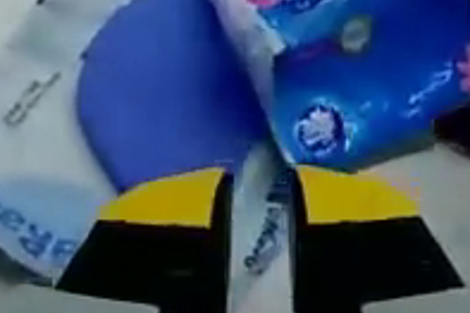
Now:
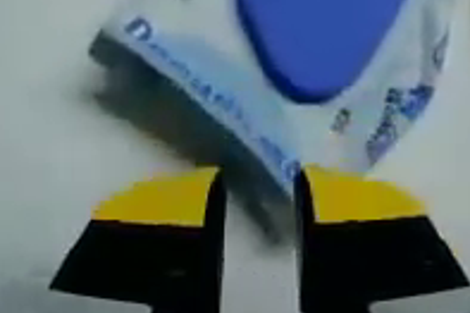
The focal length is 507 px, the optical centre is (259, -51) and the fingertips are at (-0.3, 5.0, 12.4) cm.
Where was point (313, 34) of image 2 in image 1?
[167, 142]
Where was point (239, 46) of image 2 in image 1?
[86, 172]
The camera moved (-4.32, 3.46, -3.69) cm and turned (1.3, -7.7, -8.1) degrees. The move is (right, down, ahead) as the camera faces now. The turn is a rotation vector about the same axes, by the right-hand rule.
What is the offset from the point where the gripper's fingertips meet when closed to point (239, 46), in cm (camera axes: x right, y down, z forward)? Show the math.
In image 1: (86, 172)
Lens distortion: too large to triangulate
Estimated depth ≈ 20.3 cm
Right of the camera = (x − centre x) × depth / focal length = (239 − 259) × 20.3 / 507 = -0.8 cm
Down from the camera = (y − centre y) × depth / focal length = (46 − (-51)) × 20.3 / 507 = 3.9 cm
Offset = (right, down, depth) − fingertips = (-0.8, 3.9, 20.3) − (-0.3, 5.0, 12.4) = (-0.5, -1.1, 7.9) cm
Between the fingers? no
